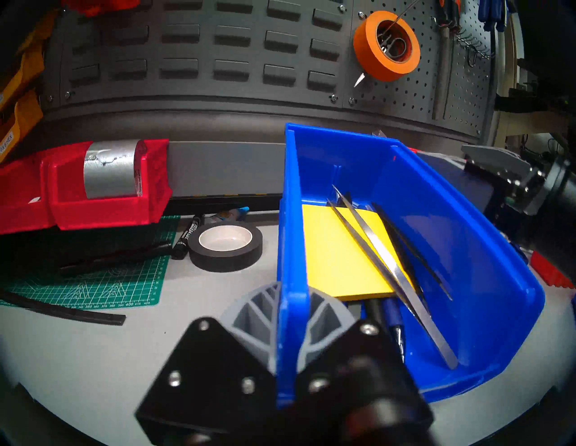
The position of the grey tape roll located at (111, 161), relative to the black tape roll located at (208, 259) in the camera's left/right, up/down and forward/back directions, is 60 mm to the left, 104 mm up and 103 mm back.
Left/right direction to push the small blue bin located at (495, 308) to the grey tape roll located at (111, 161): left.
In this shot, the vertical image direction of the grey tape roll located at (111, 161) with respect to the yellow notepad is up.
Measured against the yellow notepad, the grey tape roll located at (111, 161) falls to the left in the image.
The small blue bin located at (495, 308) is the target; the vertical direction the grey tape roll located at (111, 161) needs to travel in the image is down.
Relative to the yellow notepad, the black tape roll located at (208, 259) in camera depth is farther.
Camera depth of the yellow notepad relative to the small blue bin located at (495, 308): farther.
